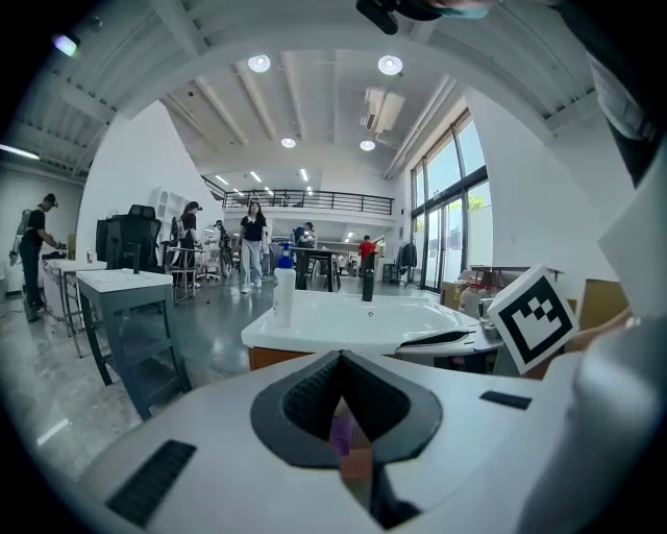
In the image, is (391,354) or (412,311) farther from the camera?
(412,311)

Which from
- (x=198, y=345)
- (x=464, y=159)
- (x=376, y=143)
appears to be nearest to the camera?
(x=198, y=345)

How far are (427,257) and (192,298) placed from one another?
541.4 cm

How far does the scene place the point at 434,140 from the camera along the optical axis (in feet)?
10.881

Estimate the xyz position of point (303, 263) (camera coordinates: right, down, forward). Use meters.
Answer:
(-0.411, -0.096, 1.934)

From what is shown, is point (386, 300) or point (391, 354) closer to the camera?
point (391, 354)

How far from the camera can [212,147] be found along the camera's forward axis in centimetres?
508.1

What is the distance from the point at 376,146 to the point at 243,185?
6.258 meters

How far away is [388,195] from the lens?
20.034 ft

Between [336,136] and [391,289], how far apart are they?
6071mm

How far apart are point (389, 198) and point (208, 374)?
7.106 metres

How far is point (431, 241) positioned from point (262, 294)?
446.7 cm

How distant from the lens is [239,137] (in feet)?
16.158

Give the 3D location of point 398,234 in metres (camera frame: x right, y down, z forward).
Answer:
(2.343, -1.402, 5.650)

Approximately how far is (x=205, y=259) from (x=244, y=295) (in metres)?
2.169

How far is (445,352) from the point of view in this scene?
13.6cm

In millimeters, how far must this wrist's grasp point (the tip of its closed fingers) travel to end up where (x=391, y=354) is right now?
201

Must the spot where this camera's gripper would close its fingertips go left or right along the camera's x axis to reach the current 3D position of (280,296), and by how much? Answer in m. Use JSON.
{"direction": "left", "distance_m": 0.117}

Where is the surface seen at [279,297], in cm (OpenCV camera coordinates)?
(-11.1, 5.2, 29.5)

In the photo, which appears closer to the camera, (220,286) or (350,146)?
(220,286)

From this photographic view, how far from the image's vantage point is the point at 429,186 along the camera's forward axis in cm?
406.8

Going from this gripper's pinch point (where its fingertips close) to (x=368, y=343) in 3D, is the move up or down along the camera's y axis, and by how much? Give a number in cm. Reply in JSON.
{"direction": "down", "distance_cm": 7.5}

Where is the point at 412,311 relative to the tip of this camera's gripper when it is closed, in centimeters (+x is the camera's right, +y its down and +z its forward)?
(25.1, 8.5, 39.1)

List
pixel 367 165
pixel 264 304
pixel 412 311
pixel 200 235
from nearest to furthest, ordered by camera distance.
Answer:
1. pixel 412 311
2. pixel 264 304
3. pixel 200 235
4. pixel 367 165

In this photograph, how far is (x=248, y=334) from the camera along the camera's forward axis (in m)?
0.249

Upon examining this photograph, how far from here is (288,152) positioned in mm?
5834

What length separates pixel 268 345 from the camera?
0.250m
